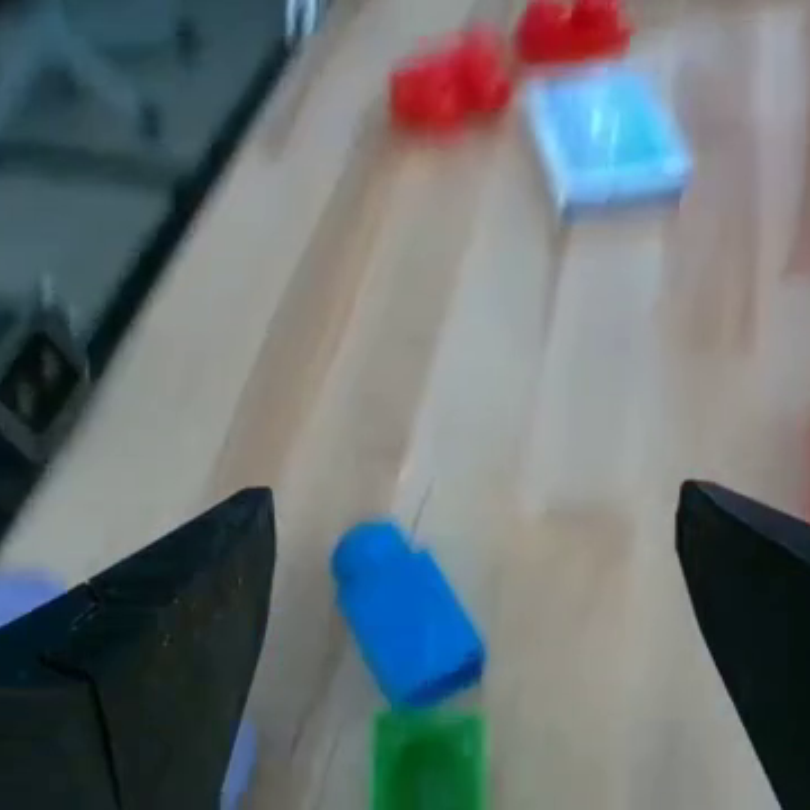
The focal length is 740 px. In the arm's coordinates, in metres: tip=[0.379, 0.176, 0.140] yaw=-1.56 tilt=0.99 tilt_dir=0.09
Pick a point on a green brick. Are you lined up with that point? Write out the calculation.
Green brick: pixel (428, 754)
Going straight down, the gripper lands at: (513, 741)
Offset right in the image ≈ -0.023 m
Offset up in the image ≈ -0.009 m
Image right, in the arm's axes = (cos(yaw), sin(yaw)) = (cos(-1.56), sin(-1.56)) = (0.011, -1.000)
Image up, in the arm's axes = (-sin(yaw), cos(yaw)) = (1.000, 0.011)
Move = offset right × image right + offset up × image up = -0.023 × (0.011, -1.000) + (-0.009) × (1.000, 0.011) = (-0.009, 0.023) m
New position = tip + move = (0.379, 0.176) + (-0.009, 0.023) = (0.370, 0.199) m
Distance to move = √((-0.009)² + 0.023²) = 0.025 m
Lined up (within 0.02 m)? 0.025 ≥ 0.02, so no
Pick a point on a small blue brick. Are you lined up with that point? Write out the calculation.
Small blue brick: pixel (408, 613)
Going straight down, the gripper lands at: (513, 741)
Offset right in the image ≈ -0.029 m
Offset up in the image ≈ 0.030 m
Image right, in the arm's axes = (cos(yaw), sin(yaw)) = (cos(-1.56), sin(-1.56)) = (0.011, -1.000)
Image up, in the arm's axes = (-sin(yaw), cos(yaw)) = (1.000, 0.011)
Move = offset right × image right + offset up × image up = -0.029 × (0.011, -1.000) + 0.030 × (1.000, 0.011) = (0.030, 0.029) m
New position = tip + move = (0.379, 0.176) + (0.030, 0.029) = (0.409, 0.205) m
Distance to move = √(0.030² + 0.029²) = 0.042 m
Lined up (within 0.02 m)? 0.042 ≥ 0.02, so no
